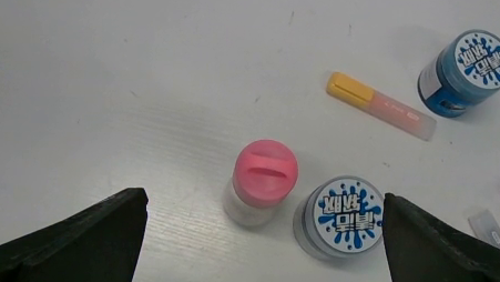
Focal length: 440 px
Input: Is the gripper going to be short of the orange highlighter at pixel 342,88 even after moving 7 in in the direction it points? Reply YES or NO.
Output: YES
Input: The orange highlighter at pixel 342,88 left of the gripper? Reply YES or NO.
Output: NO
